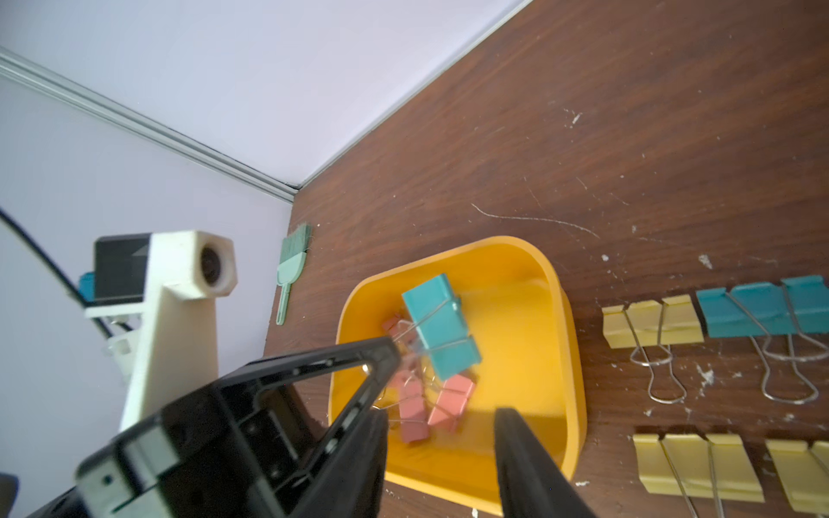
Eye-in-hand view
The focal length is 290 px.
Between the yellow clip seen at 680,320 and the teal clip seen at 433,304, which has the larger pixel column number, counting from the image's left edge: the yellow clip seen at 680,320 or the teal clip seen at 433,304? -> the yellow clip
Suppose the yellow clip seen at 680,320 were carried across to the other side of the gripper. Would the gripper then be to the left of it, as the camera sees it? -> no
